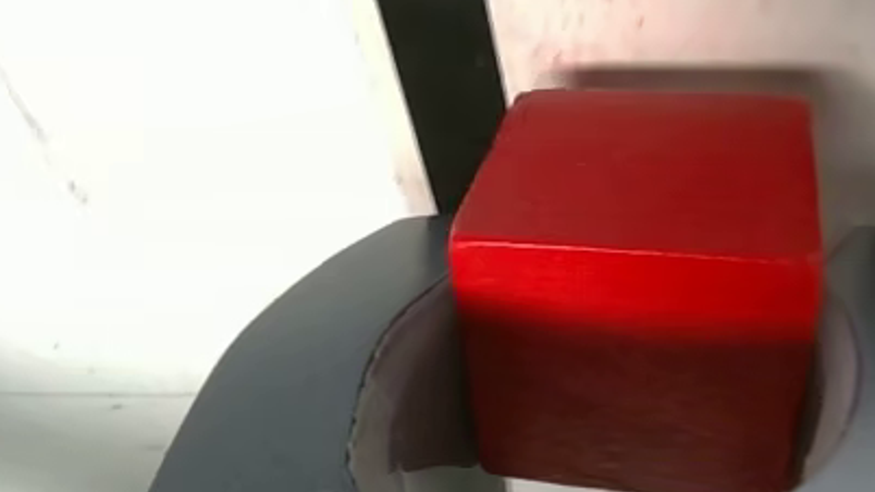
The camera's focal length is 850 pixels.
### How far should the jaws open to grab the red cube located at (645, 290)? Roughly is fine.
It measures about 4 cm.

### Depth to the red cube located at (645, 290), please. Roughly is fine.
Somewhere near 9 cm.

